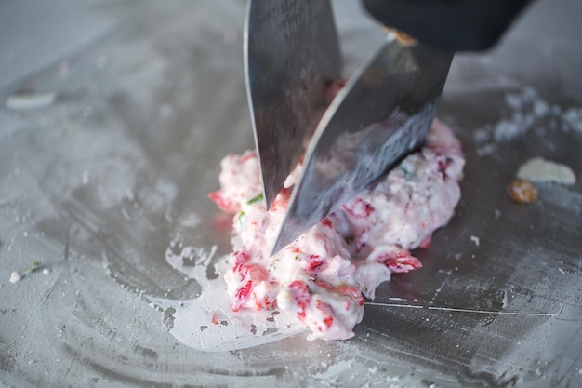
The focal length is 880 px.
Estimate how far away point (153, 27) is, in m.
0.563
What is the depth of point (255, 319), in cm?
37.7
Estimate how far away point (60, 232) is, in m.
0.425
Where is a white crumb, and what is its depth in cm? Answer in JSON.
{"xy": [546, 171], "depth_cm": 44.2}
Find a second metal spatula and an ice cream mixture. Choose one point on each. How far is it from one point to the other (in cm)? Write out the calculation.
Second metal spatula: pixel (366, 130), depth ≈ 36.9 cm
Ice cream mixture: pixel (337, 238), depth ≈ 38.9 cm
Difference in the image plane ≈ 4.8 cm
Depth difference = 38.9 - 36.9 = 2.0 cm
Distance = sqrt(difference in the image plane^2 + depth difference^2) = sqrt(4.8^2 + 2.0^2) = 5.2 cm
